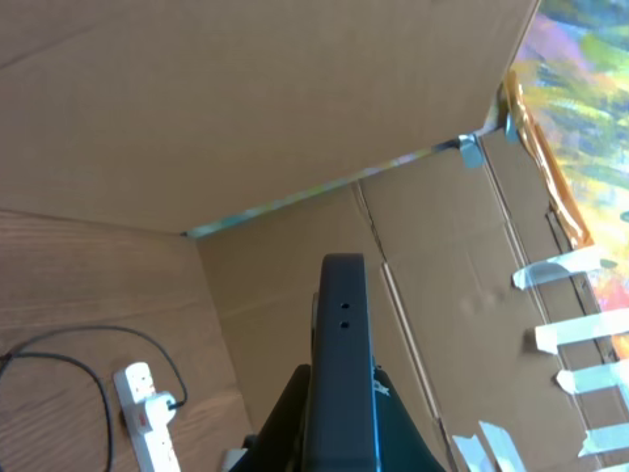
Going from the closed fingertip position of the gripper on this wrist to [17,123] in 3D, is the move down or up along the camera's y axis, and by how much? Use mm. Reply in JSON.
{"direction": "up", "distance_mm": 146}

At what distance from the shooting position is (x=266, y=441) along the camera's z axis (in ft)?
0.20

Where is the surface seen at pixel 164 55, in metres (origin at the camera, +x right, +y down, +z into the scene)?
(-0.140, -0.169, 0.410)

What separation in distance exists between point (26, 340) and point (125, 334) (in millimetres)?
184

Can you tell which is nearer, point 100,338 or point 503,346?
point 100,338

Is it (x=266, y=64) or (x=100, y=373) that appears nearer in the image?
(x=266, y=64)

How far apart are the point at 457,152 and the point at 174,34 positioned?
2.531 ft

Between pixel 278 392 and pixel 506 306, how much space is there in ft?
1.90

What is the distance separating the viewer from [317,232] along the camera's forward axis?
1049 millimetres

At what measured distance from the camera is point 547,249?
94.3 cm

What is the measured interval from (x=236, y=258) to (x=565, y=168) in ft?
2.70

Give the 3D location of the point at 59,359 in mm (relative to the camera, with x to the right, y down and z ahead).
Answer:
(-350, 171, 613)

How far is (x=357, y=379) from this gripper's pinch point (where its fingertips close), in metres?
0.02

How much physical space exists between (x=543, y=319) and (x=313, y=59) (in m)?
0.79

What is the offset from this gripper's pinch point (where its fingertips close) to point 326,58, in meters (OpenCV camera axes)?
(0.008, -0.239, 0.396)

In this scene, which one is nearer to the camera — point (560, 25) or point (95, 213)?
point (95, 213)

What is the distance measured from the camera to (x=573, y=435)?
905 mm

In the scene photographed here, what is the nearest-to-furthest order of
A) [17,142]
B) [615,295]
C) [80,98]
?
[80,98] < [17,142] < [615,295]

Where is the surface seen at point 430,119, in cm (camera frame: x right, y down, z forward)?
(22.1, -22.0, 79.4)

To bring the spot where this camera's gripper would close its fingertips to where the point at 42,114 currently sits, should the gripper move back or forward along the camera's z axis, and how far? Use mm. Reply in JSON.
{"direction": "forward", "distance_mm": 347}

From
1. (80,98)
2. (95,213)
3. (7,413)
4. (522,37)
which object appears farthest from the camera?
(95,213)

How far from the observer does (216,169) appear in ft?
2.37

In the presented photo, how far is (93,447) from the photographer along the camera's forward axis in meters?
0.61

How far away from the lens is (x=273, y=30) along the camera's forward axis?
42.1cm

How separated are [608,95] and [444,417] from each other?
849mm

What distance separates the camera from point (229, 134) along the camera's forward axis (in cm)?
60.6

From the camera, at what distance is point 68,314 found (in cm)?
65.8
